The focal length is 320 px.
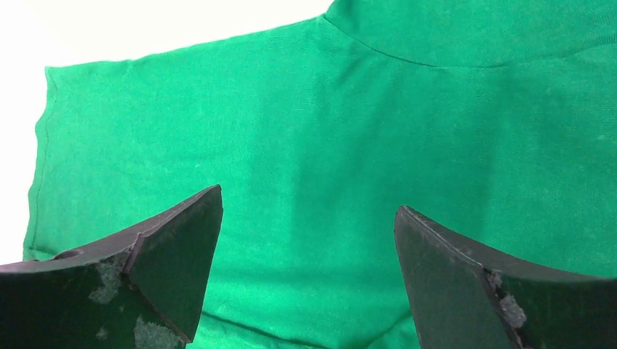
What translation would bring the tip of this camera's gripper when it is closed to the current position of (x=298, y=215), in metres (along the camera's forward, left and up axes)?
(0.059, 0.005, -0.010)

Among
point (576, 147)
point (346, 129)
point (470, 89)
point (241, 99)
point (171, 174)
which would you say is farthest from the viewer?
point (171, 174)

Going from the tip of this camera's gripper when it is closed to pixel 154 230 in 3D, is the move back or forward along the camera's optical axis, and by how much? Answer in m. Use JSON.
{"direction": "back", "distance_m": 0.053}

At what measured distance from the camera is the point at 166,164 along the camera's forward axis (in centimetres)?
26.7

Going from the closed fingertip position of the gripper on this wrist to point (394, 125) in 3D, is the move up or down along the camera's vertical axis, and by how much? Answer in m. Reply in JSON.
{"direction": "up", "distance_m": 0.046}

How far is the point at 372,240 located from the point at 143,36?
281mm

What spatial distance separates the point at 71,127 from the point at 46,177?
0.070 metres

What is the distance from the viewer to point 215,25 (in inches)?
10.06

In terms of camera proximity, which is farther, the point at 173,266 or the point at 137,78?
the point at 137,78

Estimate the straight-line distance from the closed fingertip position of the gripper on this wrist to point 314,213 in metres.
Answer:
0.055

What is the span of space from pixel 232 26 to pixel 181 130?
0.307 ft

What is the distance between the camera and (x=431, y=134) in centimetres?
17.5

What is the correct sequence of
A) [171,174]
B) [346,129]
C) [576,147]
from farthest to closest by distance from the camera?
1. [171,174]
2. [346,129]
3. [576,147]

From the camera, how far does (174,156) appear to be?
0.864 feet

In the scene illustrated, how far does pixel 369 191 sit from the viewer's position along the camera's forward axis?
0.188 meters

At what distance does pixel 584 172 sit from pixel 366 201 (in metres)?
0.104

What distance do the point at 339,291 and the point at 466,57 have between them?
152 millimetres

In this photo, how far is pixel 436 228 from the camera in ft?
0.360

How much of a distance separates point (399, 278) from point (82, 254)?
0.150m

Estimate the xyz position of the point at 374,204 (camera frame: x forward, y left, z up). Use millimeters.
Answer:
(186, -38, -17)

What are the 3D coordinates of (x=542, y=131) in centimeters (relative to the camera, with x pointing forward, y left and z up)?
(15.2, -11.3, 2.1)

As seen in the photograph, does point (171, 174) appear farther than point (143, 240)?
Yes

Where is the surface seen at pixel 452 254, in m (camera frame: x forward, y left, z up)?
(0.089, -0.040, -0.022)

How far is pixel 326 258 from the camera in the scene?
197 mm

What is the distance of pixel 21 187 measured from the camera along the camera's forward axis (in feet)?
1.250

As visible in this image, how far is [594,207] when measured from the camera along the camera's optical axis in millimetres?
140

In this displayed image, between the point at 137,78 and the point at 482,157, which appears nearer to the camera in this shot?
the point at 482,157
